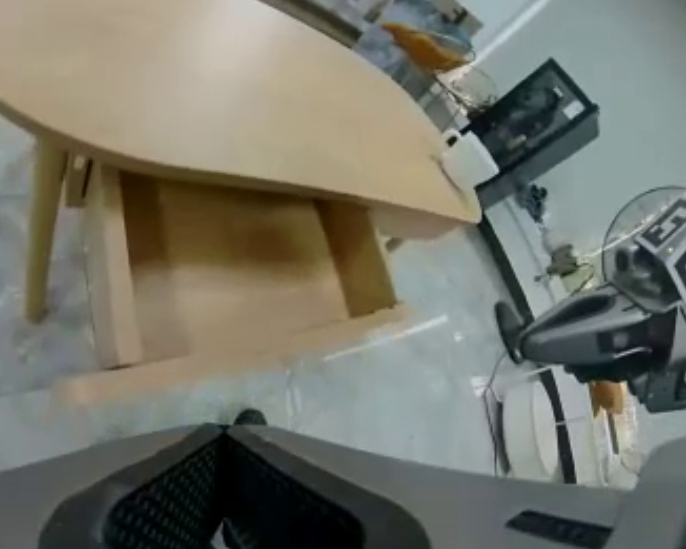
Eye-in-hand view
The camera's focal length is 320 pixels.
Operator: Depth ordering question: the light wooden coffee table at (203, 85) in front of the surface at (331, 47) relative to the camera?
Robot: yes
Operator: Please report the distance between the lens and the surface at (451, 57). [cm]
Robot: about 204.1 centimeters
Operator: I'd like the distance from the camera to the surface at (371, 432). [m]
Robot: about 0.945 meters
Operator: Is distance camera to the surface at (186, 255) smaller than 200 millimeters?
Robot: no
